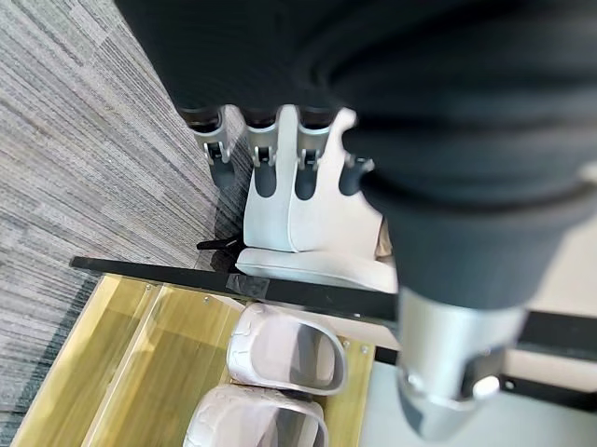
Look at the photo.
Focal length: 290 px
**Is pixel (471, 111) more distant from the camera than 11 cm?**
no

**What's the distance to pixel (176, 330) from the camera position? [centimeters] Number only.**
43.4

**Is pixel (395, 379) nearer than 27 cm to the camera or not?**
no

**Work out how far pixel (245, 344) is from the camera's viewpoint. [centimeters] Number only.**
29.0

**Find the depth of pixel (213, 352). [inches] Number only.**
18.8

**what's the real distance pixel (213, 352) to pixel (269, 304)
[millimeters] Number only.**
230

